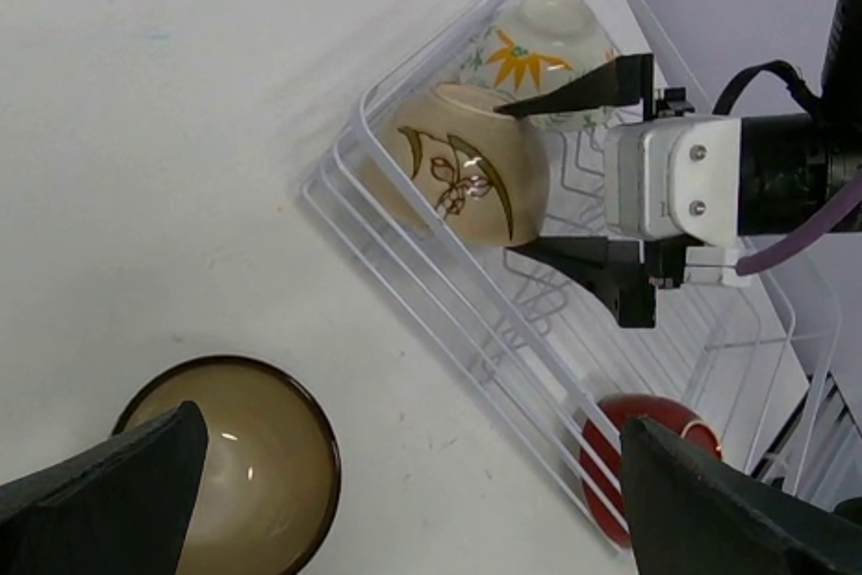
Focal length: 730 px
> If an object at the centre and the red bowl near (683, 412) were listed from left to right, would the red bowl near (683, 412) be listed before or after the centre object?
After.
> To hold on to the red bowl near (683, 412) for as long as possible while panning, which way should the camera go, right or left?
Right.
